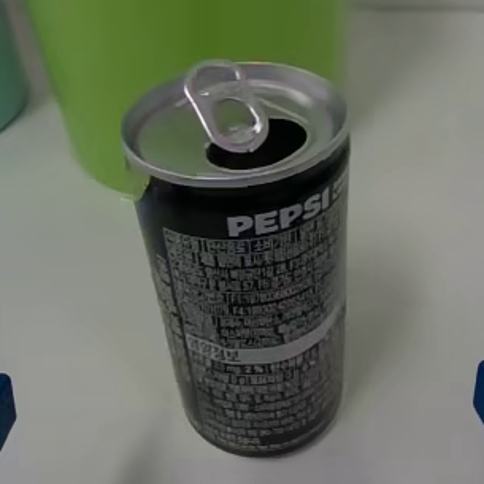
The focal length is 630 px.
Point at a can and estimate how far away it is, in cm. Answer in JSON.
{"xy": [240, 213], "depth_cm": 12.6}
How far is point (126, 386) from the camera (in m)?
0.208
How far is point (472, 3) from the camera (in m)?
0.434
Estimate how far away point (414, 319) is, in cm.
22.1
